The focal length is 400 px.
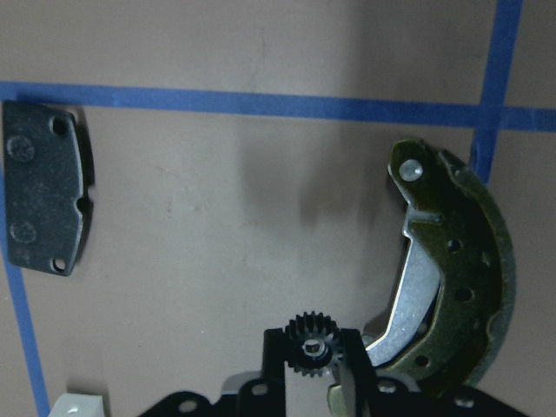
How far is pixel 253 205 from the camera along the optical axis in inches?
7.93

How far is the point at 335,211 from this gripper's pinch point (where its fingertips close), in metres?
0.070

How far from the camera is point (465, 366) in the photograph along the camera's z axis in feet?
0.625

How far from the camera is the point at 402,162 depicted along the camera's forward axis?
0.169 metres

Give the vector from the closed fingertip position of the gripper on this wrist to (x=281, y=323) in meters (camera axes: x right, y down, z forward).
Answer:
(-0.012, 0.006, 0.063)

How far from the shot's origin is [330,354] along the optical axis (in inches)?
5.56

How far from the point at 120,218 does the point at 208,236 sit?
0.048 metres

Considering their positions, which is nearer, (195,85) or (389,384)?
(389,384)

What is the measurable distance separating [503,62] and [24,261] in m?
0.252

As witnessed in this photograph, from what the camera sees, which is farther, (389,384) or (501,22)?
(501,22)

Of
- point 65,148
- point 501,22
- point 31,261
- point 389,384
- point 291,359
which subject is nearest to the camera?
point 389,384

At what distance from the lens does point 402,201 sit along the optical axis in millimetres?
192

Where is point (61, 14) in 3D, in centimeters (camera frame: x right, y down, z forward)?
(-9.8, -8.8, 18.0)

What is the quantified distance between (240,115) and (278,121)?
0.059 feet

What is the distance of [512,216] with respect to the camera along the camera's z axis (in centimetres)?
18.9

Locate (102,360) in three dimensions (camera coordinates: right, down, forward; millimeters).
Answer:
(-110, 93, 248)

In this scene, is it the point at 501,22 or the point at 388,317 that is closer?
the point at 501,22

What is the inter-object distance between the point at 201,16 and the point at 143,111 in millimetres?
51

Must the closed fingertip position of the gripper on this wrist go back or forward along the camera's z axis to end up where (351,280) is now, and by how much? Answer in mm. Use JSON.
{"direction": "forward", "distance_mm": 49}

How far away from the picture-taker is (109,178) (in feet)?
0.672

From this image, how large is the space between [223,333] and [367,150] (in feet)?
0.426

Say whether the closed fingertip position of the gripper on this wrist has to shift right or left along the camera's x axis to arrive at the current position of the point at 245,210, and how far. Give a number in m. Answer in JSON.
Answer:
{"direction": "left", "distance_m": 0.030}

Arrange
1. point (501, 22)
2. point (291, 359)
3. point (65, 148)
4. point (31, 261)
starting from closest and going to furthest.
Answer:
point (291, 359), point (501, 22), point (65, 148), point (31, 261)

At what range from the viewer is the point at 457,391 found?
10.9 centimetres

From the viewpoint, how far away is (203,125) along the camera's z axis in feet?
0.624

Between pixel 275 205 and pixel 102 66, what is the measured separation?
103 millimetres

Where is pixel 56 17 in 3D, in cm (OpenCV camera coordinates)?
(-10.0, -8.7, 18.0)
